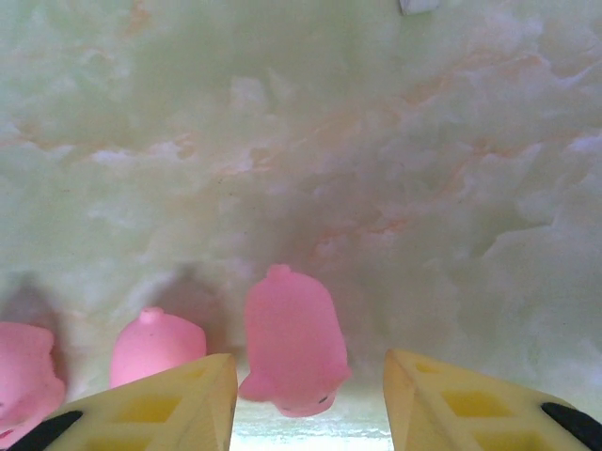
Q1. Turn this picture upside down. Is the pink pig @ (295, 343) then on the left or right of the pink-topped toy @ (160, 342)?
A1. Left

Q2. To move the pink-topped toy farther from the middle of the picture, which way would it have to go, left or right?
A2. Left

